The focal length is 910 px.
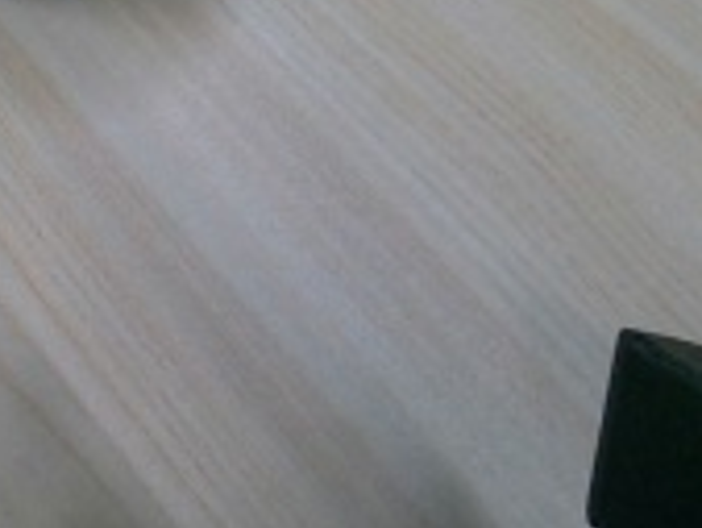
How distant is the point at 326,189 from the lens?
143 millimetres

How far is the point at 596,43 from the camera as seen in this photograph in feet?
0.527

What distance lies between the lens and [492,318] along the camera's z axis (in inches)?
5.46

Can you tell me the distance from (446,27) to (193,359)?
0.234 ft

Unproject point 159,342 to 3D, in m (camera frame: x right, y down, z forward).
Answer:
(-0.028, 0.012, 0.130)

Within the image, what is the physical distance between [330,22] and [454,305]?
53mm

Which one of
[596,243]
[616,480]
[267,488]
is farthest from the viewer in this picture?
[596,243]

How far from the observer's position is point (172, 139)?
0.470ft

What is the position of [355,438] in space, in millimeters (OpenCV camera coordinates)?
(0, 25, 129)

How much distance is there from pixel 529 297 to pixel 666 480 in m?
0.054

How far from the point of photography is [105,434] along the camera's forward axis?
124 millimetres

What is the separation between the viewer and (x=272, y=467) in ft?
0.411

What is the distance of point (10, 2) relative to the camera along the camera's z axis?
0.149 metres

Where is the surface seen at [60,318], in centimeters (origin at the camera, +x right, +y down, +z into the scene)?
(-4.3, 0.8, 12.9)

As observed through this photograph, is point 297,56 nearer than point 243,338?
No

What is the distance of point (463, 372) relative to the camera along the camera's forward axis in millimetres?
135

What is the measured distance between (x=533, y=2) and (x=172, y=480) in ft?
0.327

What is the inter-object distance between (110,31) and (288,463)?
7.8 cm

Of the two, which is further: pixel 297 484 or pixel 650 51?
pixel 650 51

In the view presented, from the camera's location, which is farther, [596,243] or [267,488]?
[596,243]

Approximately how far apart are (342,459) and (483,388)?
0.89 inches

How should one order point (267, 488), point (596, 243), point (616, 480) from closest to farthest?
point (616, 480) < point (267, 488) < point (596, 243)

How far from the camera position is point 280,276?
0.137 m
